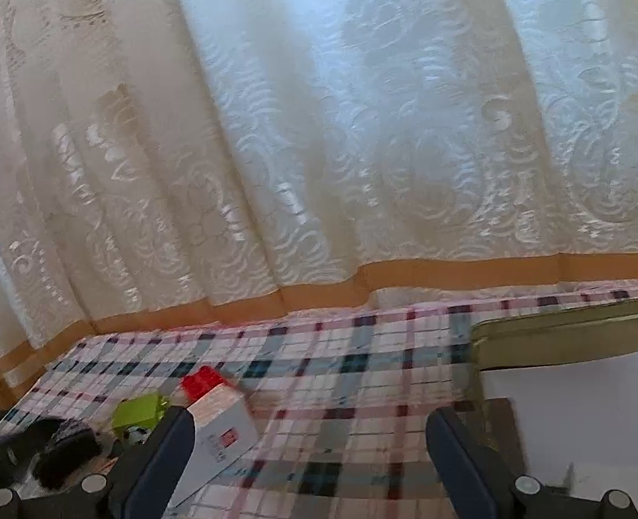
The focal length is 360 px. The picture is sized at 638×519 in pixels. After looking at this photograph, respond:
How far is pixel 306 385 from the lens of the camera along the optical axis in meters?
0.255

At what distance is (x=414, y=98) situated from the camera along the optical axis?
0.267m

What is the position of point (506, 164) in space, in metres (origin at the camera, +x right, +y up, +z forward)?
(0.153, 0.083, 0.257)

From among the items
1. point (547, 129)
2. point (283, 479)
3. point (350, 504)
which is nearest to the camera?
point (350, 504)

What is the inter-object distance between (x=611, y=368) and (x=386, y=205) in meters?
0.233

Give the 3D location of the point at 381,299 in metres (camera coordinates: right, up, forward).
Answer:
(0.061, -0.038, 0.344)

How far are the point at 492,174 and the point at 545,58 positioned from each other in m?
0.123

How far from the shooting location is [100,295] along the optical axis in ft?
1.368

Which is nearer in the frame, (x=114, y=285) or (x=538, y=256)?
(x=538, y=256)

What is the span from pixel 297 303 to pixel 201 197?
0.142 m

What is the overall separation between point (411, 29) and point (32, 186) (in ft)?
1.575

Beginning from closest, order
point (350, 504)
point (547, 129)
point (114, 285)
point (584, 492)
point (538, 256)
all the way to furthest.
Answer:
1. point (584, 492)
2. point (350, 504)
3. point (547, 129)
4. point (538, 256)
5. point (114, 285)

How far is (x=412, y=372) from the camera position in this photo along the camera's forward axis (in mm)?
240

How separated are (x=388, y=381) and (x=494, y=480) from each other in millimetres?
178

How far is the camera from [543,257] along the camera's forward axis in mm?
283

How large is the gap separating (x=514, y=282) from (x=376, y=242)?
0.138 metres

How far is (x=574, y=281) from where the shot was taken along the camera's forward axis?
0.924ft

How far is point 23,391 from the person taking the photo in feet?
1.561

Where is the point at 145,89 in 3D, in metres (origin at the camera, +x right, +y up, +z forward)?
(-0.161, 0.169, 0.283)

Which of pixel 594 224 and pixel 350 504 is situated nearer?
pixel 350 504

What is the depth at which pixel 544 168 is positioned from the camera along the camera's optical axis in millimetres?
251

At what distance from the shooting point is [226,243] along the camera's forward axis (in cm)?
34.4
